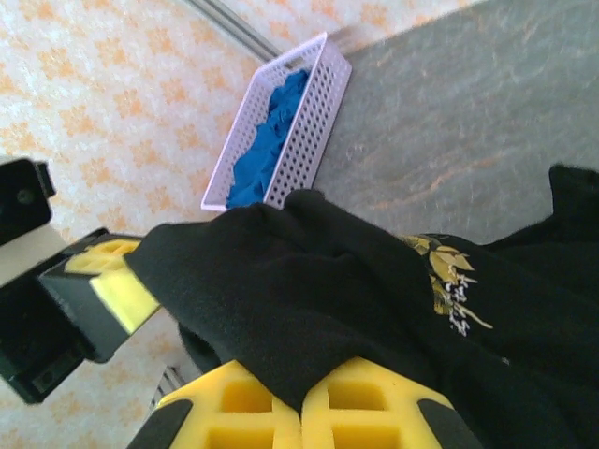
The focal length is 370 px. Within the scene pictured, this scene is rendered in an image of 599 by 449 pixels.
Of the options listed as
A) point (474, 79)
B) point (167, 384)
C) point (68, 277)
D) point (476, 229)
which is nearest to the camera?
point (68, 277)

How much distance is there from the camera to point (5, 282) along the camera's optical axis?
0.191 m

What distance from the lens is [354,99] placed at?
0.633m

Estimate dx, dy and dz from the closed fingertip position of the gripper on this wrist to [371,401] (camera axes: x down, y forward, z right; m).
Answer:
(0.000, -0.022, 0.013)

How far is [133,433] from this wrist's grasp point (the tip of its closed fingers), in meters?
0.848

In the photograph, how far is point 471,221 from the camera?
0.386m

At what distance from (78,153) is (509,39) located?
2.262 feet

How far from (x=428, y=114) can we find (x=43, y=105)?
0.619 metres

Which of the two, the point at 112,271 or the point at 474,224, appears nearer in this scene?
the point at 112,271

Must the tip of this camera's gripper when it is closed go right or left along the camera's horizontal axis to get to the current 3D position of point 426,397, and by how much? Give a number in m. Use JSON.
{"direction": "right", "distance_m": 0.021}

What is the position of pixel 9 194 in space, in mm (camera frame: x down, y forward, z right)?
(-15, 196, -159)

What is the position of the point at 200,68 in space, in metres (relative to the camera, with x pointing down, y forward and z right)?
(-0.320, 0.761, -0.215)

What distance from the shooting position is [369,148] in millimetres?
555

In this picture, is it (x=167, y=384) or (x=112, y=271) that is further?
(x=167, y=384)

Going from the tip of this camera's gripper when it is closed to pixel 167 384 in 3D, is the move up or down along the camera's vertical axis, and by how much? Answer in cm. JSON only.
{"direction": "down", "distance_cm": 30.1}

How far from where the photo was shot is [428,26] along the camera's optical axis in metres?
0.559

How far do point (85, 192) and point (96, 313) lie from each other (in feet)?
1.832

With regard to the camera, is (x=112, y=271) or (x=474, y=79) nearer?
(x=112, y=271)

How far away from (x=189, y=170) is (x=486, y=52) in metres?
0.572

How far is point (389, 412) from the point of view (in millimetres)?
60

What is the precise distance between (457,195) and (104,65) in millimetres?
640

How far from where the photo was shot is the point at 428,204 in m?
0.435

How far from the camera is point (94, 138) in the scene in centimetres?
65.8

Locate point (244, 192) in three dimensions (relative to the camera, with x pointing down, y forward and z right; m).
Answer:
(-0.047, 0.589, -0.094)

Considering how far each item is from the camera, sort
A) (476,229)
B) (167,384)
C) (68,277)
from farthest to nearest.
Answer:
(167,384) → (476,229) → (68,277)

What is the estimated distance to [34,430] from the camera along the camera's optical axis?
64.3 cm

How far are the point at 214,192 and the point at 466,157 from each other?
508 mm
